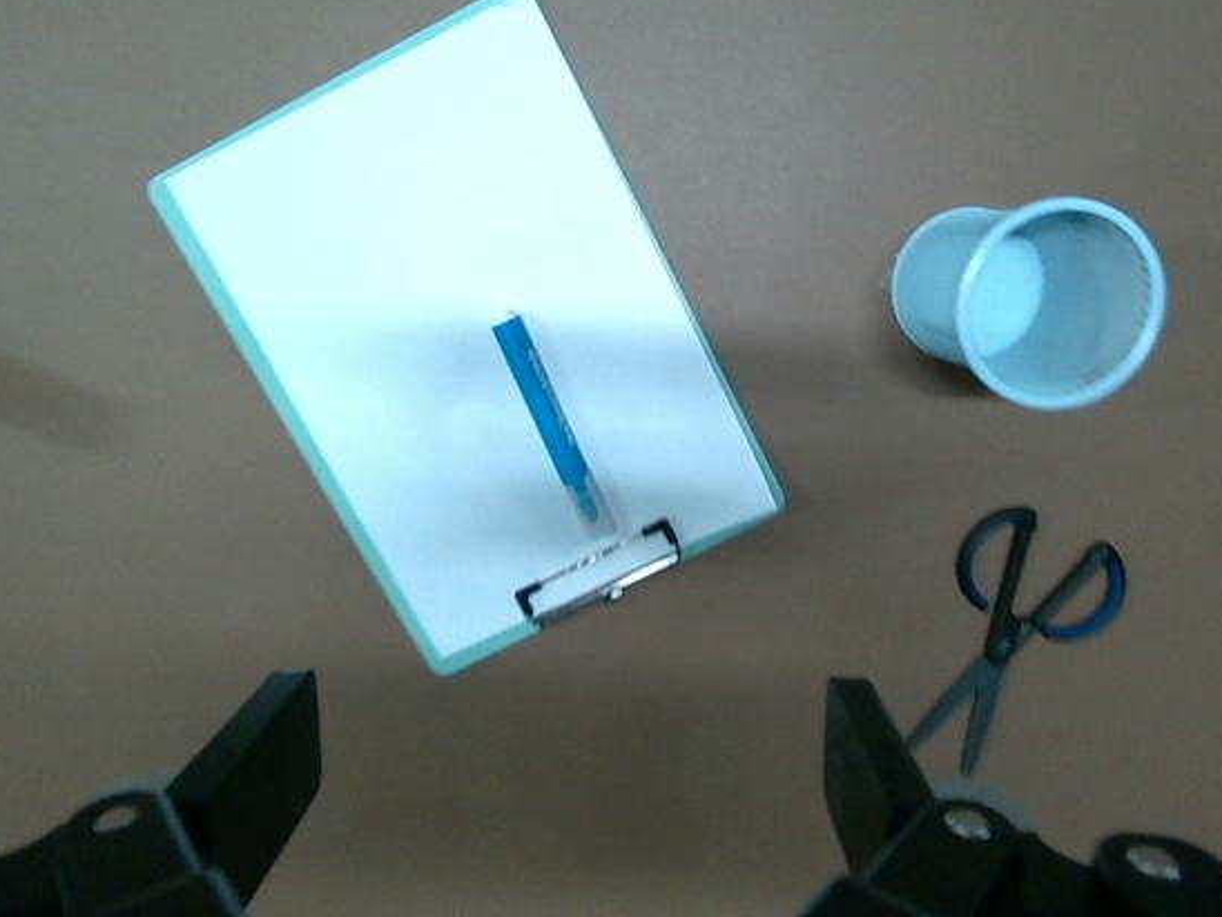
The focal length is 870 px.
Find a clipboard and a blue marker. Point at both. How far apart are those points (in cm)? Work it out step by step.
Clipboard: pixel (440, 190), depth ≈ 44.6 cm
Blue marker: pixel (513, 342), depth ≈ 44.5 cm
Difference in the image plane ≈ 8.7 cm
Depth difference = 44.6 − 44.5 = 0.1 cm
Straight-line distance = √(difference in the image plane² + depth difference²) = √(8.7² + 0.1²) = 8.7 cm
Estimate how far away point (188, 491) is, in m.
0.472
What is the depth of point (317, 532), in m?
0.477
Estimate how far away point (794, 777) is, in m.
0.507
